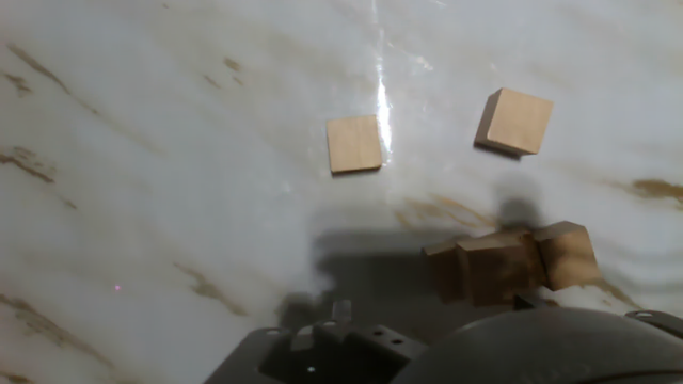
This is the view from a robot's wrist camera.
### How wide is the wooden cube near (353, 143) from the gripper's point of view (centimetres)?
2.9 centimeters.

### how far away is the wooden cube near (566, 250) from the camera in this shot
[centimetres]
27.0 centimeters.

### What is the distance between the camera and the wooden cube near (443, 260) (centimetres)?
27.3 centimeters.

